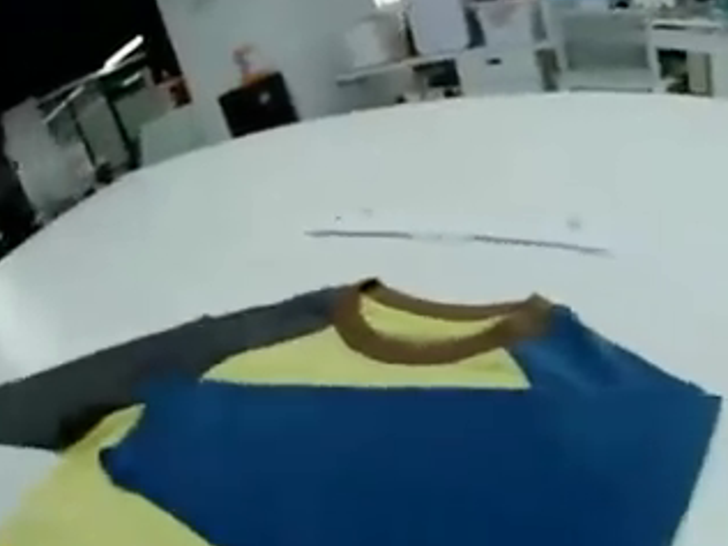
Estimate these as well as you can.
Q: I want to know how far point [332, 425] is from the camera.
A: 0.231 m
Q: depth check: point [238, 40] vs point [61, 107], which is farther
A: point [61, 107]
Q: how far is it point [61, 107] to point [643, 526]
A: 6.352 m
